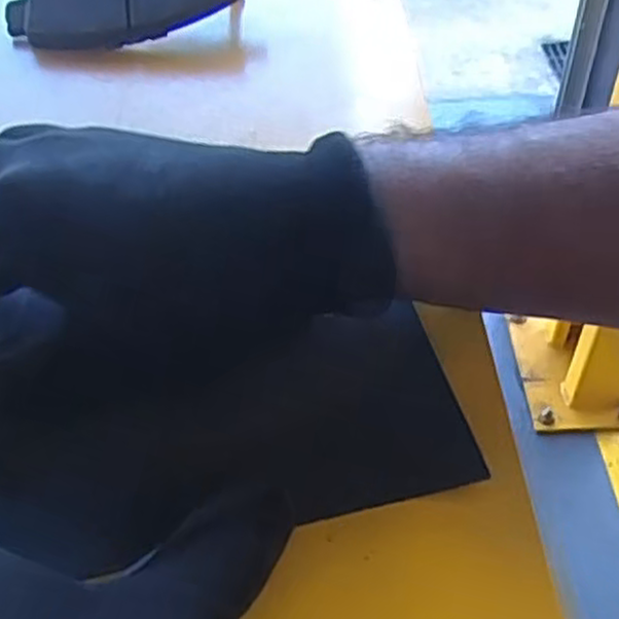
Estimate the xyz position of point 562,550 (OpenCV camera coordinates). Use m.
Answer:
(0.472, 0.449, 1.389)

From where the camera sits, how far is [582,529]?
1.417m

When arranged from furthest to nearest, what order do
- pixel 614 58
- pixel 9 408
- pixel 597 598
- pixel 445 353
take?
pixel 614 58, pixel 597 598, pixel 445 353, pixel 9 408

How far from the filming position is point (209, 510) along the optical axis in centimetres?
19.7

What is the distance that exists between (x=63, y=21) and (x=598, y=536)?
4.396 feet

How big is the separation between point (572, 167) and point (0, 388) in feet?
0.607

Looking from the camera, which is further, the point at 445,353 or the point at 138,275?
the point at 445,353

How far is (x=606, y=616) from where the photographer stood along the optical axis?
1329 millimetres

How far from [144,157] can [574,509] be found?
1.399m

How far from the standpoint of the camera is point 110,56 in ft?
1.369

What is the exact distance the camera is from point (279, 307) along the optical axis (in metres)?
0.236

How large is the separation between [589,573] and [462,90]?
5.812 ft

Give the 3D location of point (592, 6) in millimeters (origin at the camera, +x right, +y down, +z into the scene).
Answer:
(763, -815, 2026)

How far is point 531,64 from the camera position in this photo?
2685mm

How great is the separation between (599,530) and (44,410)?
1.410m

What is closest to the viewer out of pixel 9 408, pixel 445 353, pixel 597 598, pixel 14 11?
pixel 9 408

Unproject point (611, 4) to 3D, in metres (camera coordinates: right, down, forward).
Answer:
(0.805, -0.813, 2.007)

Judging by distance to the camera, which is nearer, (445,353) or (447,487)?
(447,487)

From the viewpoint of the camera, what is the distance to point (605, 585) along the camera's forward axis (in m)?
1.358

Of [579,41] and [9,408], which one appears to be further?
[579,41]

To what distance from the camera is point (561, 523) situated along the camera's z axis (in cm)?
142.2

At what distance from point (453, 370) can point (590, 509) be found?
1336mm

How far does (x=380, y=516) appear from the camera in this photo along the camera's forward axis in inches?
8.69
